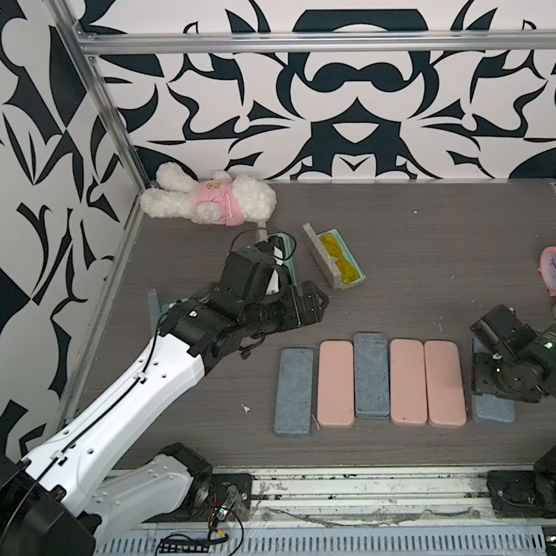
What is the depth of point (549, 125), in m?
1.139
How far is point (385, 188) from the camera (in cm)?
124.5
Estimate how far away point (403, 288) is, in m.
1.013
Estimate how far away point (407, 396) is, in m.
0.835
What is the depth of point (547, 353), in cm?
56.5
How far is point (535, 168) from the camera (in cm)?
123.8
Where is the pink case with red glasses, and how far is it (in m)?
(334, 358), 0.877 m
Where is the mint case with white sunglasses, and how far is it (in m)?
(371, 350), 0.888 m
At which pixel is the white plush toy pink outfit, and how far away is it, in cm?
(236, 199), 107.1 cm
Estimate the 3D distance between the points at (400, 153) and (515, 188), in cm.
34.5
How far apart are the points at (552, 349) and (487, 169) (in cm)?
76.5
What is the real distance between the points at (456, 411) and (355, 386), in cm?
19.1
